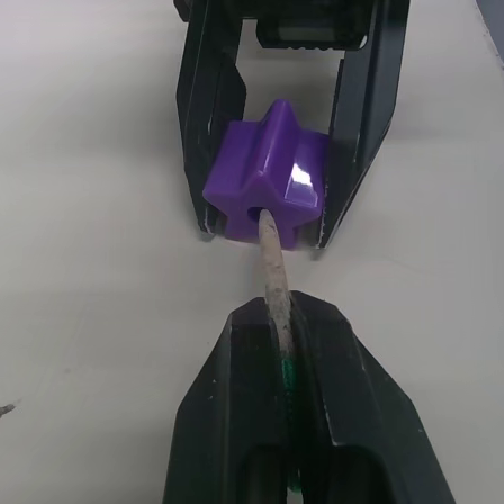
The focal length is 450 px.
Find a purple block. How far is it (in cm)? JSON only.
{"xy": [268, 177], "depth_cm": 10.9}
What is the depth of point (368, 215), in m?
0.14
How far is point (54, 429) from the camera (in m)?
0.11
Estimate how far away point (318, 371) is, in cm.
6.5
